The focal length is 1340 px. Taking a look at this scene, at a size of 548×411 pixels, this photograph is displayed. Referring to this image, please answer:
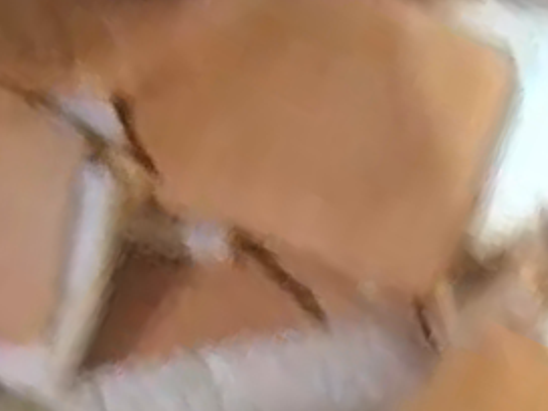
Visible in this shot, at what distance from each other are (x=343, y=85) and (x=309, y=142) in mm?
30

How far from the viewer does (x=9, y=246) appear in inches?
25.98

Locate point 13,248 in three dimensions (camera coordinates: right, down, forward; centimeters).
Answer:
(-12.7, 2.1, 66.1)

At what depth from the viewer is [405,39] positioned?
23.38 inches

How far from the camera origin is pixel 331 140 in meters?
0.599

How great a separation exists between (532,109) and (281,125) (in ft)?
0.394

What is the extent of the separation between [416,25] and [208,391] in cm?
19.0

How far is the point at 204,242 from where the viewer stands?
64.7 cm

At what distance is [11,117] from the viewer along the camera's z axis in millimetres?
662

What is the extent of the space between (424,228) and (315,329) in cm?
8.5

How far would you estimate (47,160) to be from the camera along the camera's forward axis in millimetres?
666

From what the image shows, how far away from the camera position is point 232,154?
2.046 ft

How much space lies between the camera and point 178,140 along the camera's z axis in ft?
2.107

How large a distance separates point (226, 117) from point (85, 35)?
3.99 inches

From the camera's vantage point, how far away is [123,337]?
2.011ft

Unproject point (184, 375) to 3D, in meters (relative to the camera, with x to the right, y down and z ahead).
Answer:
(-0.040, 0.077, 0.613)

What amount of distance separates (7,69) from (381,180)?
201 millimetres

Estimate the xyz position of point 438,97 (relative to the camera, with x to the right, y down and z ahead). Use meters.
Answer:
(0.072, -0.047, 0.585)
